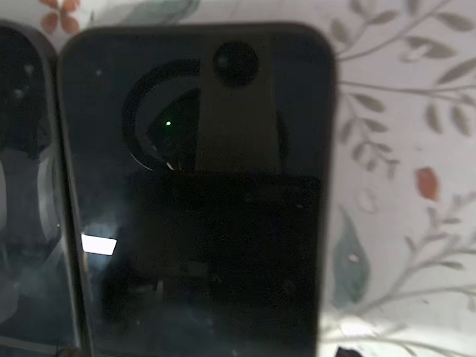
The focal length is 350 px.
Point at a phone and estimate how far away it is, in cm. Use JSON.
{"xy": [197, 111], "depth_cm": 8.9}
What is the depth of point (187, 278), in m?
0.101
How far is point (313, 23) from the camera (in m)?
0.092
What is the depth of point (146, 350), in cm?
10.8
